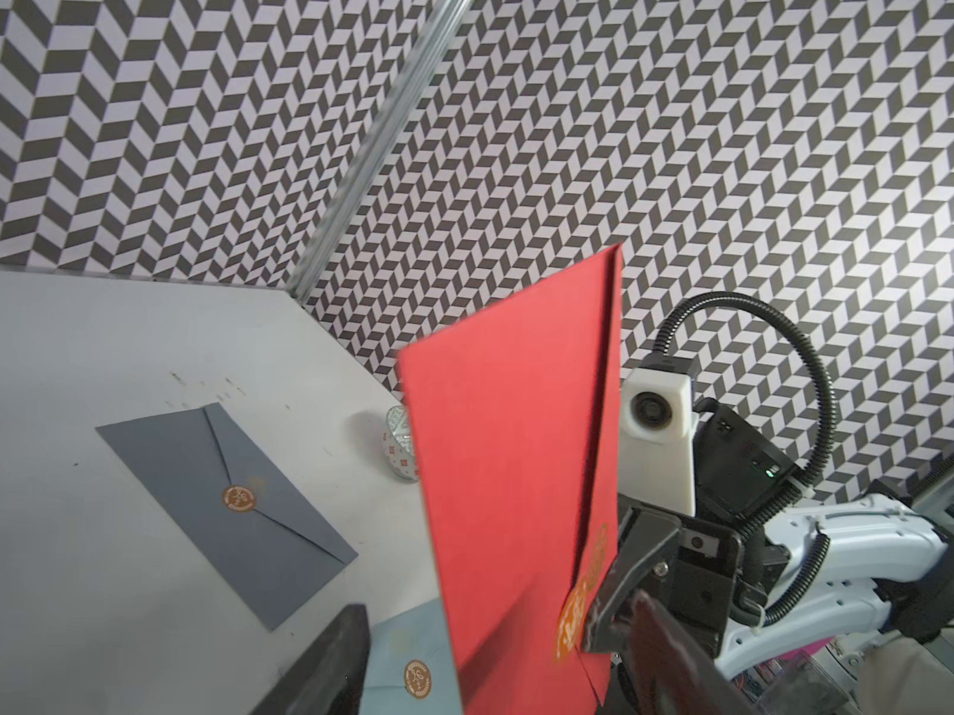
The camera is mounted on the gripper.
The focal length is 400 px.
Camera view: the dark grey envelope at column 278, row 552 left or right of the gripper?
Left.
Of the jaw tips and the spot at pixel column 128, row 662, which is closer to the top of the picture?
The jaw tips.
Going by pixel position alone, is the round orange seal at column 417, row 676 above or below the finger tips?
Below.
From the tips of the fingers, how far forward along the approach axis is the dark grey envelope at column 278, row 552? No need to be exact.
~20 centimetres.
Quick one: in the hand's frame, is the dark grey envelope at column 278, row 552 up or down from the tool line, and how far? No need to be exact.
21 centimetres down.
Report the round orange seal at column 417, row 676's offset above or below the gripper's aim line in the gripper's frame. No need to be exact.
30 centimetres down.
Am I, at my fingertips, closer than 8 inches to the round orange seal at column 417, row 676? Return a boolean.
False
